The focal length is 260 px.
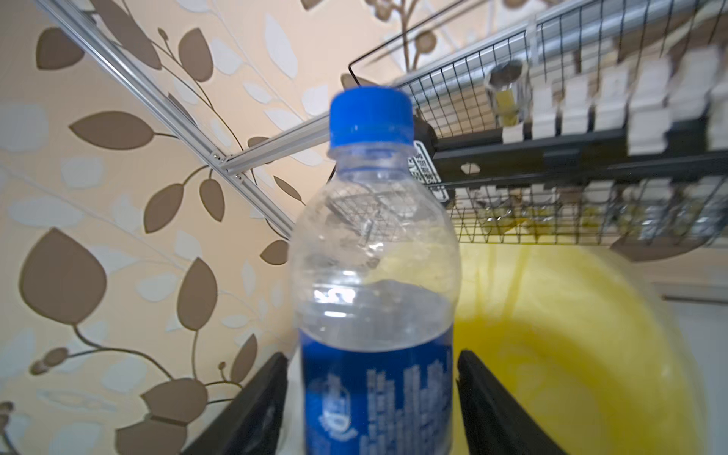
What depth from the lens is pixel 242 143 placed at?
0.556 metres

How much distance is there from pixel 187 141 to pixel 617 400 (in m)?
0.811

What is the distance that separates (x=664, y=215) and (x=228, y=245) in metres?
0.740

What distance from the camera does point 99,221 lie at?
47.1cm

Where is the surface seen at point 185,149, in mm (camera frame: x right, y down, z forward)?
(-433, -154, 586)

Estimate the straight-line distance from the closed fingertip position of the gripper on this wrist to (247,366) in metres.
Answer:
0.731

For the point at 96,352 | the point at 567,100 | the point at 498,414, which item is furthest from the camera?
the point at 96,352

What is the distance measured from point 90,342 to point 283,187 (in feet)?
1.431

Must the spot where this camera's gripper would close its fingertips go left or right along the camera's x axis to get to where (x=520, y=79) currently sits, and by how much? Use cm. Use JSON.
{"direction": "right", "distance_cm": 7.6}

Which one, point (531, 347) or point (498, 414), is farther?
point (531, 347)

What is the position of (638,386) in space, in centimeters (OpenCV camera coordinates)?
(20.6, 12.1, 19.8)

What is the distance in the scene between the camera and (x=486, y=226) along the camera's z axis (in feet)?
0.772

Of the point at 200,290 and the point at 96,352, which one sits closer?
the point at 96,352

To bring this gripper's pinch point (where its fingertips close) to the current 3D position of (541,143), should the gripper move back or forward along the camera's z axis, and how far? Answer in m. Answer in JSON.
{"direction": "forward", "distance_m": 0.062}

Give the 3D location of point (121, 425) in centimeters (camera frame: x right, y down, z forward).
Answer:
(-47.7, 36.1, 48.1)

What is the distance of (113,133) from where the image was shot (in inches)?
19.39

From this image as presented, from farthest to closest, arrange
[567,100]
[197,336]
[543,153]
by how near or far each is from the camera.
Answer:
[197,336], [543,153], [567,100]

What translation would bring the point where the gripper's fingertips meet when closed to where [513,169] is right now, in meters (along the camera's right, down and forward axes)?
(0.100, -0.085, 0.087)

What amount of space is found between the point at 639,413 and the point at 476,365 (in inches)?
9.04

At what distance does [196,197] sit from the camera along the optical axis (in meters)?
0.597

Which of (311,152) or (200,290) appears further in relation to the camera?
(200,290)

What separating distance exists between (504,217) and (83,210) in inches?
26.64

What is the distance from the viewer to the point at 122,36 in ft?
1.497

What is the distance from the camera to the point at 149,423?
20.15 inches

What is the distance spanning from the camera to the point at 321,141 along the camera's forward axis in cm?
42.6

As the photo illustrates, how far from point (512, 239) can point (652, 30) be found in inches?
7.63

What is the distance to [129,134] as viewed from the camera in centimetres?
51.1
